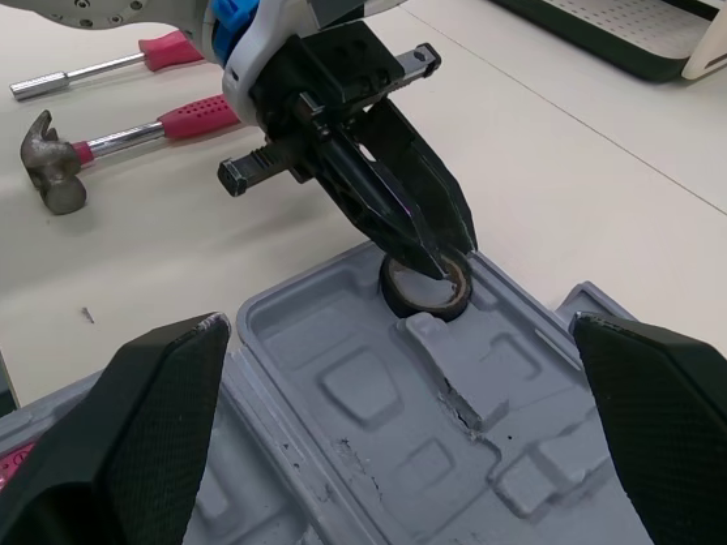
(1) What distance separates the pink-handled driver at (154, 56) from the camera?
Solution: about 35.6 cm
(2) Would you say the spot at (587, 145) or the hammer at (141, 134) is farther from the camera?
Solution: the spot at (587, 145)
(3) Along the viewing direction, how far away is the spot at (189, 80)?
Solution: about 36.0 cm
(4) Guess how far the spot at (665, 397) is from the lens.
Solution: about 7.2 cm
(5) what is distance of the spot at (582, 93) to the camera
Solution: about 40.1 cm
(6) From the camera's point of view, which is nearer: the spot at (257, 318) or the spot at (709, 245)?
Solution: the spot at (257, 318)
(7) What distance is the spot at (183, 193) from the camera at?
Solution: about 28.3 cm
